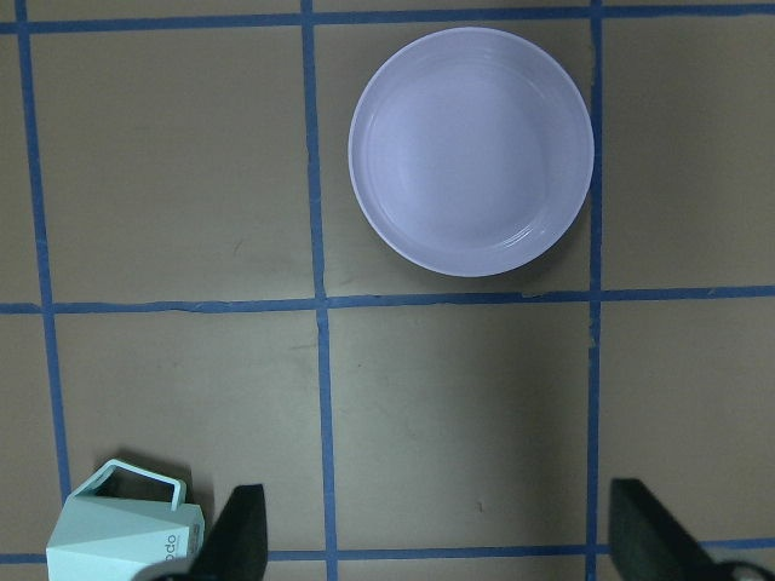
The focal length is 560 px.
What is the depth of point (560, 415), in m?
0.51
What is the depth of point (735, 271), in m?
0.50
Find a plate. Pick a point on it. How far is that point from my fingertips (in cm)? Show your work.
Where the fingertips would meet: pixel (434, 494), depth ≈ 16.0 cm
Plate: pixel (472, 145), depth ≈ 47.9 cm
Forward = object depth − fingertip depth = 47.9 − 16.0 = 31.9 cm
Right of the fingertips ≈ 5.8 cm
Down from the fingertips ≈ -18.3 cm
Distance = √(forward² + right² + down²) = √(31.9² + 5.8² + (-18.3)²) = 37.2 cm
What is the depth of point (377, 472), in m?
0.52
